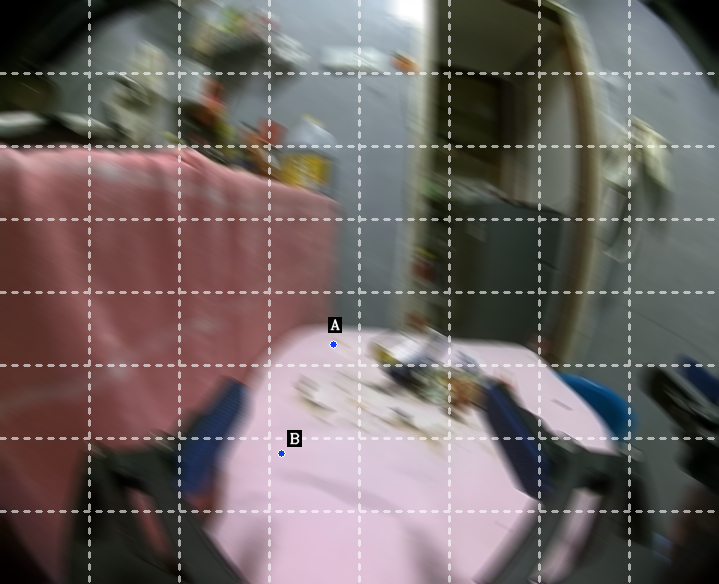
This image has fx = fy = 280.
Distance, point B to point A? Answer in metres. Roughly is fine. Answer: 0.22
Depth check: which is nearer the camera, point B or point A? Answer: point B
